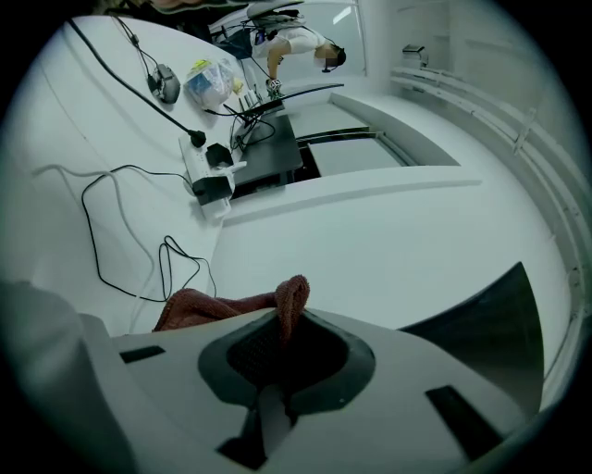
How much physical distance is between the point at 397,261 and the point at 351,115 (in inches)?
65.33

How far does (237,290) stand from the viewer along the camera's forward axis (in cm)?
33.7

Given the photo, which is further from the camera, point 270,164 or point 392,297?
point 270,164

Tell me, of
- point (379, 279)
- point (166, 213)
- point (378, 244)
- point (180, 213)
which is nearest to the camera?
point (166, 213)

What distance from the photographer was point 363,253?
1.062 feet

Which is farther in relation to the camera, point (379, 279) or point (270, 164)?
point (270, 164)

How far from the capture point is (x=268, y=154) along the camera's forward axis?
1.548ft

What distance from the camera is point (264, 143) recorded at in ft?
1.786

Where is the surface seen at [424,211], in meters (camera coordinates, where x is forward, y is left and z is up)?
(0.339, -0.403, 0.081)

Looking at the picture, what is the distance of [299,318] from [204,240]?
11.51 inches

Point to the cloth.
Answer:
(231, 308)

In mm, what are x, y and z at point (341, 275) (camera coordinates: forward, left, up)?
(309, -110, -88)

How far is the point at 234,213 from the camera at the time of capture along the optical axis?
45.2 centimetres

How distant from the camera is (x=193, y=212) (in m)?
0.267

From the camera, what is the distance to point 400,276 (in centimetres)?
27.5

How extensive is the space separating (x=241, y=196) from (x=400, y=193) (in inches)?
21.75

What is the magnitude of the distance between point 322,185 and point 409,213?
28.4cm

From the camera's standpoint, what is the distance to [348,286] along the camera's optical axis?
29.3 centimetres
